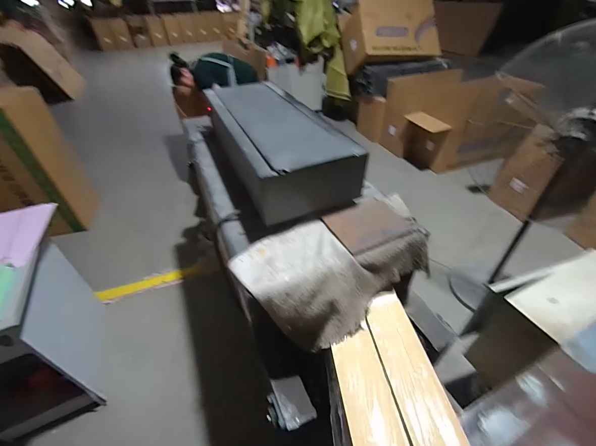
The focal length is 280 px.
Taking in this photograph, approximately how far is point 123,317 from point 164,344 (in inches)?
12.18

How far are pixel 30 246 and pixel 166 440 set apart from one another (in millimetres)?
1238

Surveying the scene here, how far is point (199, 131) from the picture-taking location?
1.360 meters

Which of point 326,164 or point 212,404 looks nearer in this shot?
point 326,164

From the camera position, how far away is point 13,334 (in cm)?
92.0

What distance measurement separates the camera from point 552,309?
903 mm

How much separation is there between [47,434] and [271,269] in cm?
140.5

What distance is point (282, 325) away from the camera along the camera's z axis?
27.42 inches

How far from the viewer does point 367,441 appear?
1.734 feet

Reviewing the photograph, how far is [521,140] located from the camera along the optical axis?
223.6 cm

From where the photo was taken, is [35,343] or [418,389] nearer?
[418,389]

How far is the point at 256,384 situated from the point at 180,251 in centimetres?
114.5

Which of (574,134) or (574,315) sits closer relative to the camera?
(574,315)

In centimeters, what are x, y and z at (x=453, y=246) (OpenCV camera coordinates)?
(121.2, 18.7, 221.0)

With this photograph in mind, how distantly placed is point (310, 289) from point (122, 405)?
1469mm

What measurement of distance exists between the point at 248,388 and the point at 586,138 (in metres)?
1.697

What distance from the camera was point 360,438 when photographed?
0.535 m

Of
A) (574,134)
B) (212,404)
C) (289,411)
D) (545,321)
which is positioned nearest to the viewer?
(289,411)

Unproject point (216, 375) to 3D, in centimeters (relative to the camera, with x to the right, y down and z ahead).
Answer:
(-60.6, 114.2, 211.8)

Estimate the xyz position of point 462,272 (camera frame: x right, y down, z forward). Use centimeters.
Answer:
(121.9, 36.4, 209.4)

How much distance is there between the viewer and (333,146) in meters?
0.798

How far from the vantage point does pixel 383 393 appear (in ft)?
1.930

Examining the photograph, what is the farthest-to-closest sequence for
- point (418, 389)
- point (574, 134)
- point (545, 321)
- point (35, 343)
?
point (35, 343)
point (574, 134)
point (545, 321)
point (418, 389)
